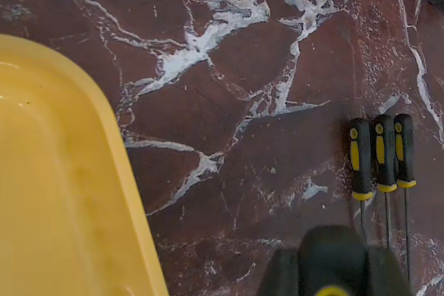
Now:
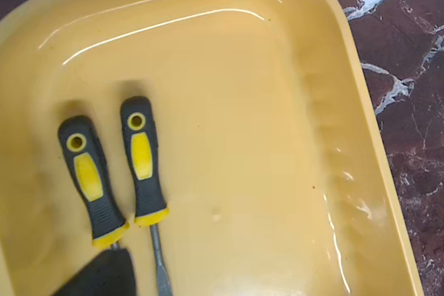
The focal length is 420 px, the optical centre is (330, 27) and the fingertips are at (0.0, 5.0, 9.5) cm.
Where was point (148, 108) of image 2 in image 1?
out of view
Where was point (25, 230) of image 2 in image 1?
out of view
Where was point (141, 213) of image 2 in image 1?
out of view
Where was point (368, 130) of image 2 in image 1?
[135, 233]
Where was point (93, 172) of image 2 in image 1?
out of view
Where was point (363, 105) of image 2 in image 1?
[129, 206]
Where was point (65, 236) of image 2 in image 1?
out of view
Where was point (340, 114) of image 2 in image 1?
[110, 216]
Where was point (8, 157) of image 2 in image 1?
out of view
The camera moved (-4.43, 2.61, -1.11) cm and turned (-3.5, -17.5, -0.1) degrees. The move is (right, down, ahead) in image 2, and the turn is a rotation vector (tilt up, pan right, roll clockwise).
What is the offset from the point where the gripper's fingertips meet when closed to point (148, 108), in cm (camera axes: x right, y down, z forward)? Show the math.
In image 1: out of view, so can't triangulate
Depth ≈ 22.0 cm
Right of the camera ≈ -9.5 cm
Down from the camera ≈ 4.0 cm
From the fingertips = (right, down, depth) − fingertips = (-9.5, 4.0, 22.0) − (0.0, 5.0, 9.5) = (-9.5, -1.0, 12.5) cm
Would the fingertips close on that exact spot? no
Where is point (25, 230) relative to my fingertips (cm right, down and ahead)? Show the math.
In image 1: out of view, so can't triangulate
Depth ≈ 17.3 cm
Right of the camera ≈ -12.6 cm
Down from the camera ≈ 7.8 cm
From the fingertips = (right, down, depth) − fingertips = (-12.6, 7.8, 17.3) − (0.0, 5.0, 9.5) = (-12.6, 2.8, 7.8) cm
Would the fingertips close on that exact spot? no
